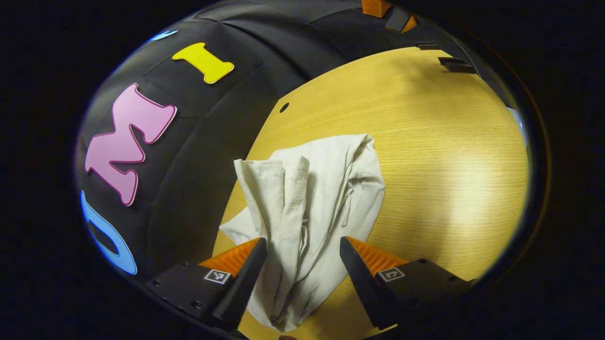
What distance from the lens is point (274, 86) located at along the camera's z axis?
1.915 ft

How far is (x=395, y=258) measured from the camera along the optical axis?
0.074 metres

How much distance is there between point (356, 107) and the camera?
0.247 metres

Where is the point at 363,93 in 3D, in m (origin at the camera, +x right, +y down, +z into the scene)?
(0.124, -0.184, 0.252)

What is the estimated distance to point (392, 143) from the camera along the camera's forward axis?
0.544 feet

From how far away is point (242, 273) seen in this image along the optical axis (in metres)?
0.068

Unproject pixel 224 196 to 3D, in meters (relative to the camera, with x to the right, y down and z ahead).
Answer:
(-0.246, 0.085, 0.430)

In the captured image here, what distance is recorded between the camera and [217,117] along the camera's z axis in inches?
15.93

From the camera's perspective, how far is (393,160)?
0.511ft

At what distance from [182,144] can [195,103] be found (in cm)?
16.0

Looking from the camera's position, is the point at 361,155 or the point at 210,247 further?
the point at 210,247

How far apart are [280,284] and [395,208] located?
14.9 centimetres

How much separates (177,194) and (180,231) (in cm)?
13.7

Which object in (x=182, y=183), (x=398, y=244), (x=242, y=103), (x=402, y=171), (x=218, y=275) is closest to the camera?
(x=218, y=275)

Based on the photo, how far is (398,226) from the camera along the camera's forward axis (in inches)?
4.74

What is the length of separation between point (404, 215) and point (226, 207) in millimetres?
478

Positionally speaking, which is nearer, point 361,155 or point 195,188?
point 361,155

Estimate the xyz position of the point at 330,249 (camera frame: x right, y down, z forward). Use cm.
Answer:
(2.9, 9.0, 13.8)

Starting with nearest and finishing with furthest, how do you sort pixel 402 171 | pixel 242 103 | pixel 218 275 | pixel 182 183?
pixel 218 275 < pixel 402 171 < pixel 182 183 < pixel 242 103

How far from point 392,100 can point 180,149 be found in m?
0.508

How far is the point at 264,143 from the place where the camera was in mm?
452

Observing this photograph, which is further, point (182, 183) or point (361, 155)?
point (182, 183)

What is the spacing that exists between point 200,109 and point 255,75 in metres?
0.315
